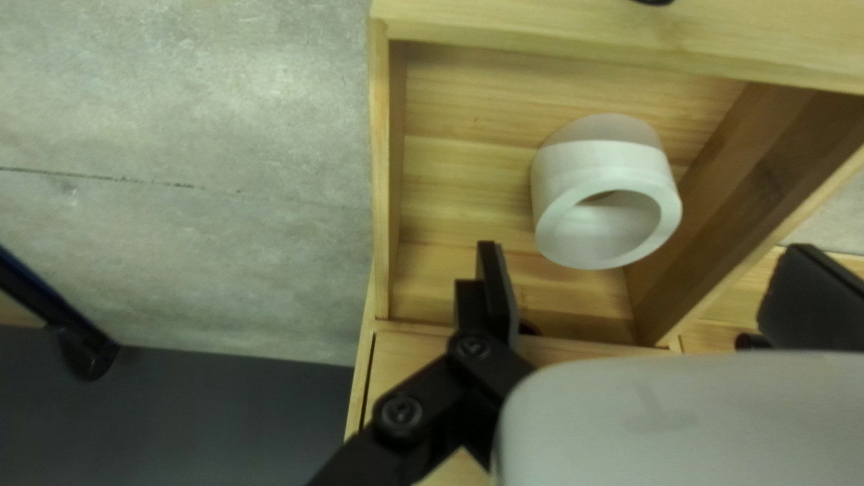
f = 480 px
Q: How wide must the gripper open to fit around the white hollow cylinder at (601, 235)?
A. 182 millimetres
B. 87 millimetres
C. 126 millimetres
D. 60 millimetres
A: D.
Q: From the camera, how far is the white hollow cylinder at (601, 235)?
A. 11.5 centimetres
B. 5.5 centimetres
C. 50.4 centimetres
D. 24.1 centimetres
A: D.
